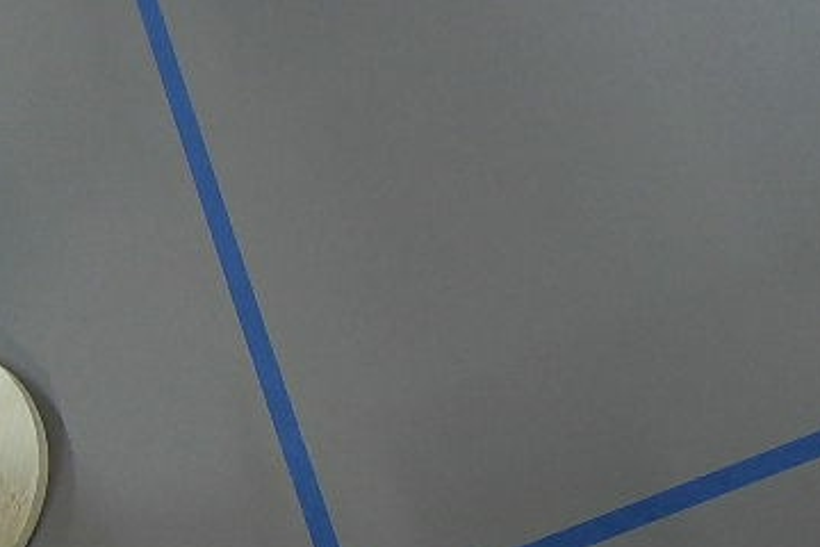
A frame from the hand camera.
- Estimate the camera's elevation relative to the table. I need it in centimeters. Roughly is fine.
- It's 44 cm up.
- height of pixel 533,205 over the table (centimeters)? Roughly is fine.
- It's 0 cm up.
